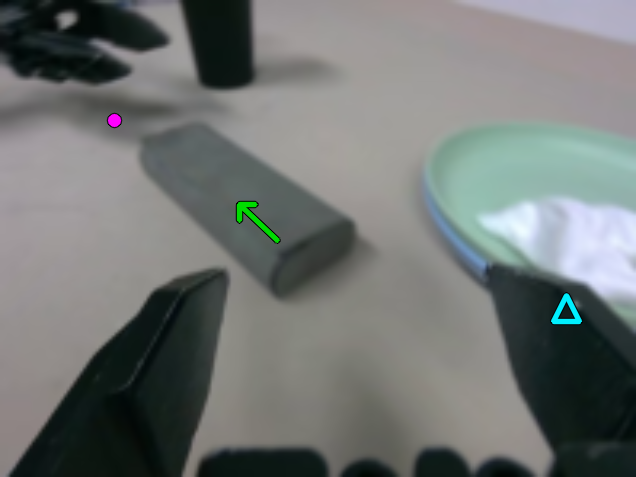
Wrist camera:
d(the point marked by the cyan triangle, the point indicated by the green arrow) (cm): 17
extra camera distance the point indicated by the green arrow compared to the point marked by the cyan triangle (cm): 14
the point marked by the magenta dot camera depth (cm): 33
